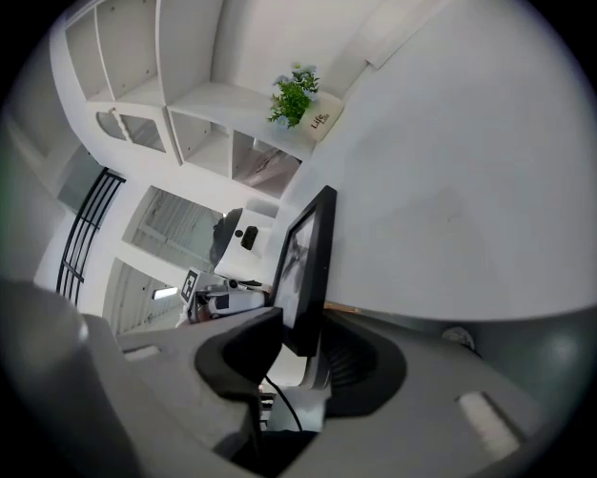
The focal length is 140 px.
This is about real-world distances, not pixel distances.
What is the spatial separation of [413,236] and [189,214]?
394.3 cm

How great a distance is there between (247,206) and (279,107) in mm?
1090

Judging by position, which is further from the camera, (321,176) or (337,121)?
(337,121)

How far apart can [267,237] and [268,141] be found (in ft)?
2.283

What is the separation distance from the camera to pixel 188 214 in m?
2.874

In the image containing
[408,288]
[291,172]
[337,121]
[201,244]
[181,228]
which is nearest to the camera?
[408,288]

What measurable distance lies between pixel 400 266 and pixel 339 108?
15.33 inches

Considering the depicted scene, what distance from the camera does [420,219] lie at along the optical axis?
6.6 centimetres

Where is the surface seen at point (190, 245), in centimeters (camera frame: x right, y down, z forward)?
(-290.2, 18.2, 334.6)

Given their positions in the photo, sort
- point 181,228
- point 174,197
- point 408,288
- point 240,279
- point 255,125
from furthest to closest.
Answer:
point 181,228
point 174,197
point 240,279
point 255,125
point 408,288

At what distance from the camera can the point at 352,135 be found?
7.20 inches

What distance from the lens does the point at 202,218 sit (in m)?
3.591

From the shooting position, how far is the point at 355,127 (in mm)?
181

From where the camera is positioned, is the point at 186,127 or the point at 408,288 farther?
the point at 186,127

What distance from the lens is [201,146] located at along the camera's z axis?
0.546m

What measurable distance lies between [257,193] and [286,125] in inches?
14.50

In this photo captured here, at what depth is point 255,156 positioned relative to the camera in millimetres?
633

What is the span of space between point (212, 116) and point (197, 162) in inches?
11.36

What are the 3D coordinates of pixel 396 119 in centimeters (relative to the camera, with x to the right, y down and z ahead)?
(9.5, -11.7, 9.9)

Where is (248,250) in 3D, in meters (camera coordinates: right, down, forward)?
(-0.329, 0.075, 0.916)

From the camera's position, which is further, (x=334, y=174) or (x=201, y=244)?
(x=201, y=244)

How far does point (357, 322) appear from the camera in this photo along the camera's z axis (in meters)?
0.071

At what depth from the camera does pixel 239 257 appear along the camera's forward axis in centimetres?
89.0
